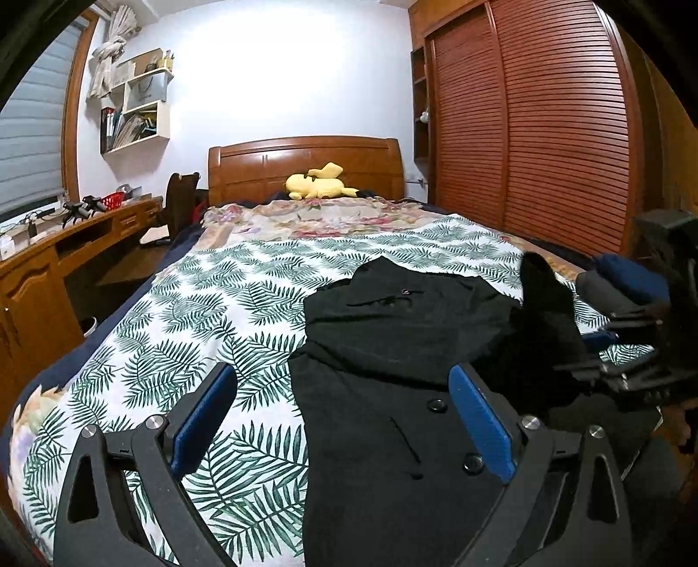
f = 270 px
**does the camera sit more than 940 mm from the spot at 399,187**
Yes

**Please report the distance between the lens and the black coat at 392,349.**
389 mm

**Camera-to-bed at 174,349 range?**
390 mm

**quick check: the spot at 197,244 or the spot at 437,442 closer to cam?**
The spot at 437,442

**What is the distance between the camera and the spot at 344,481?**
187 mm

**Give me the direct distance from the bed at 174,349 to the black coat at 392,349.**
362 mm

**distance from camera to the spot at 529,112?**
738 mm

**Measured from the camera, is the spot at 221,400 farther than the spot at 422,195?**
No

